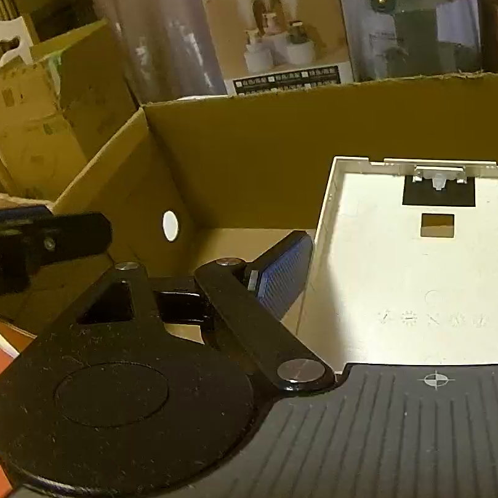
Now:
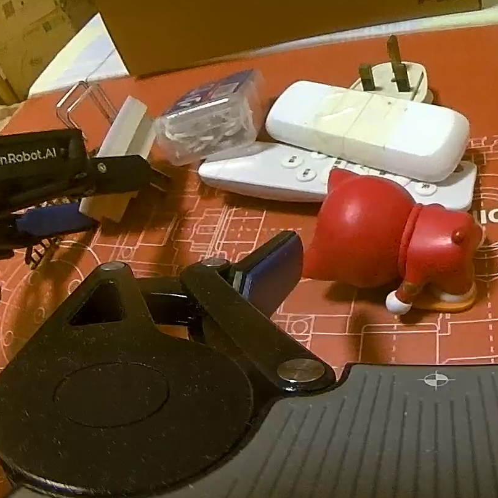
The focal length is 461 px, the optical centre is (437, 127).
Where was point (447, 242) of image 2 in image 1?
out of view
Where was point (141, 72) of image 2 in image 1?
hidden
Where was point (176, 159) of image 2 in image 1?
out of view
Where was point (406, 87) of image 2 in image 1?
out of view
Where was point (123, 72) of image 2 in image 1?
hidden
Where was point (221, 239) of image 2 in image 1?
out of view
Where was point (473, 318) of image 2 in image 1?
out of view
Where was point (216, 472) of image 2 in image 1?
on the gripper
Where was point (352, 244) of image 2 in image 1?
out of view
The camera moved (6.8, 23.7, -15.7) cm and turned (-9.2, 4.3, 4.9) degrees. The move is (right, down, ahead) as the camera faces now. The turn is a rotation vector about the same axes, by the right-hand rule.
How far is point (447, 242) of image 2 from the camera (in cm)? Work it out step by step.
Same point in image 1: out of view, so can't triangulate
Estimated depth ≈ 16.6 cm
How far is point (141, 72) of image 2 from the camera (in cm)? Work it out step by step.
Same point in image 1: hidden, so can't triangulate
Estimated depth ≈ 36.9 cm
